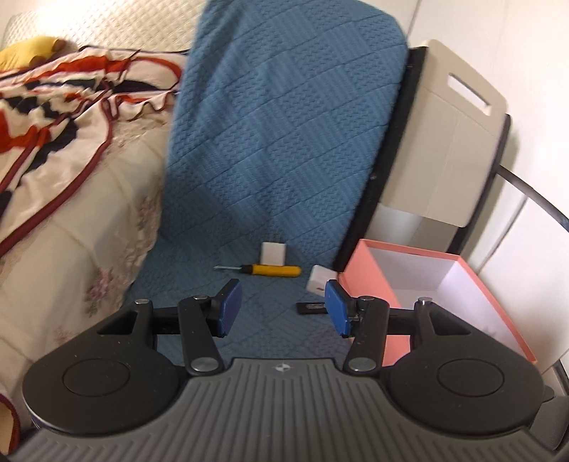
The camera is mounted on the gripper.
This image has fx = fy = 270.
Q: Which is at less depth: the spot at <128, 349> or the spot at <169, 343>?
A: That's the spot at <128, 349>.
Q: Check whether the spot at <395, 267> lies at a greater depth than the spot at <281, 145>. True or false?
A: true
Q: I need the actual distance from the spot at <395, 267> to the spot at <448, 54>, not the on-screen one.
A: They're about 46.4 centimetres apart.
Q: depth of the spot at <254, 269>
A: Depth: 49.5 centimetres.
Q: How far away does the spot at <448, 54> sit from the point where this was shot?
A: About 36.4 centimetres from the camera.
